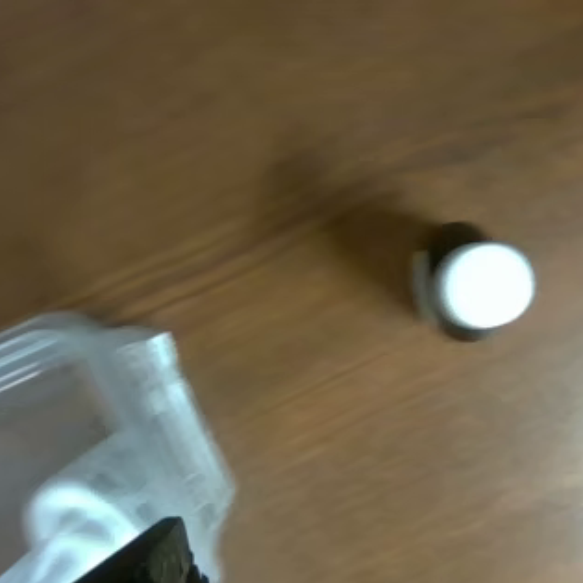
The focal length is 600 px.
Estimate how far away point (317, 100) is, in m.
0.31
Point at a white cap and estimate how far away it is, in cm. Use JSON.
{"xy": [483, 287], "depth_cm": 21.1}
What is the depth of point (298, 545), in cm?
33.6
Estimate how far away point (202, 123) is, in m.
0.31
